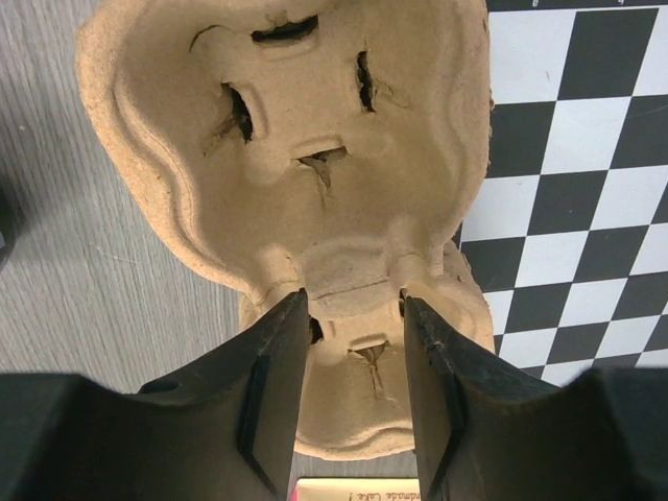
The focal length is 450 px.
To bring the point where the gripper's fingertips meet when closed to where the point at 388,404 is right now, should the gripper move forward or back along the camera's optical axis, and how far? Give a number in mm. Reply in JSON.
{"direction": "forward", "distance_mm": 70}

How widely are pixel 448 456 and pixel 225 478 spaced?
1.41 inches

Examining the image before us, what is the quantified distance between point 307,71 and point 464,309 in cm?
10.4

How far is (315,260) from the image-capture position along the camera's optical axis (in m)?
0.154

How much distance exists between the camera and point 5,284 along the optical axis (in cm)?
24.4

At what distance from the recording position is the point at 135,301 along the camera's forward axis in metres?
0.259

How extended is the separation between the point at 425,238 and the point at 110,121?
9.8 centimetres

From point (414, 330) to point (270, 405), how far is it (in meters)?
0.043

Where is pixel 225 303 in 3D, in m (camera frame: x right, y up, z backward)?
(-0.062, -0.031, -0.266)

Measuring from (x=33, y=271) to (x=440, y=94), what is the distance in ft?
0.740

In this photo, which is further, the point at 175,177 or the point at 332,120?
the point at 332,120

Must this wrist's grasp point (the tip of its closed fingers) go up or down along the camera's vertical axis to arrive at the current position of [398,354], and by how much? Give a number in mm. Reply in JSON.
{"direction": "down", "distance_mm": 36}

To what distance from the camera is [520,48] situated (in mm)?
178

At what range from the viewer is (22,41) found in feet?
0.595

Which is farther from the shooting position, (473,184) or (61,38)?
(61,38)

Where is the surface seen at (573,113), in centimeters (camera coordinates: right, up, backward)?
(10.8, 6.2, -19.6)

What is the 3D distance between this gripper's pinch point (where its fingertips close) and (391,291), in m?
0.019

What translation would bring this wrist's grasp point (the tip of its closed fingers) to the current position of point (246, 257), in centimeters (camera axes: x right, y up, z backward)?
(-3.6, 1.6, -0.8)

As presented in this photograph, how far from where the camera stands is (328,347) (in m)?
0.231

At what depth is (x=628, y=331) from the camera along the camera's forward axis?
285 mm

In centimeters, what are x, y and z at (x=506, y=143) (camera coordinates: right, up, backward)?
(7.9, 4.9, -20.1)

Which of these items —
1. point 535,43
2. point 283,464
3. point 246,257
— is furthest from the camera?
point 535,43

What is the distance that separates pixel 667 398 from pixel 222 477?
5.5 centimetres

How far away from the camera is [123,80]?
0.115 meters

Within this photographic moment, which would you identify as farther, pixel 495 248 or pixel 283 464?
pixel 495 248

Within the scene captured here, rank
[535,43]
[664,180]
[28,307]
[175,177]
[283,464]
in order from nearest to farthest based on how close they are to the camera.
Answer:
[283,464] → [175,177] → [535,43] → [664,180] → [28,307]

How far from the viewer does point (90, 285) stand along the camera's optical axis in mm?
250
